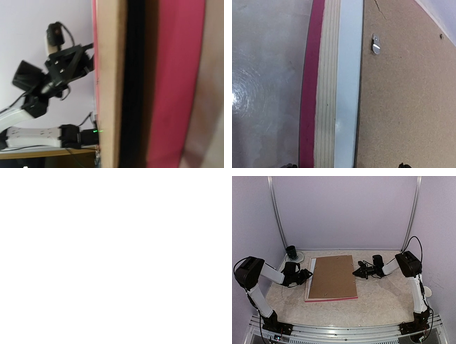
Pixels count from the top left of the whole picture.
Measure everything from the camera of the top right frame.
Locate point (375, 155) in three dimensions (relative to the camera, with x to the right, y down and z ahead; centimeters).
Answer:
(2.6, 6.0, 13.2)

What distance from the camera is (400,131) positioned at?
0.157 meters

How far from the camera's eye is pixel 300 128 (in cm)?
10.4

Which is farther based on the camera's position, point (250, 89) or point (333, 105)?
point (333, 105)

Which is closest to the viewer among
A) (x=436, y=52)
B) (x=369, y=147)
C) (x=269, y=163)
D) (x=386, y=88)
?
(x=269, y=163)

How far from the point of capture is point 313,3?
0.421 ft

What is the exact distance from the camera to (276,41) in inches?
4.07

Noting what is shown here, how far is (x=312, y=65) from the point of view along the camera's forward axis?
11.3 cm

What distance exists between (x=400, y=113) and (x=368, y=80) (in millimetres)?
51

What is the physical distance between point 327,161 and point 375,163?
1.97 inches

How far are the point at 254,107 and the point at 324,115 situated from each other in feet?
0.144

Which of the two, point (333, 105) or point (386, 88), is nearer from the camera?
point (333, 105)

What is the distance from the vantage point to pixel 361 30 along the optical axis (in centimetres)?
15.2

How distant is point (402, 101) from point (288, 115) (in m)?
0.116

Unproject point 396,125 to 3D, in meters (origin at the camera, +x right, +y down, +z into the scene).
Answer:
(0.050, 0.040, 0.156)

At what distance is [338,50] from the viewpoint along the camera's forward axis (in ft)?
0.429

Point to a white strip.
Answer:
(349, 94)

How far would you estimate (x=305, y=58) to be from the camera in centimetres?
11.5
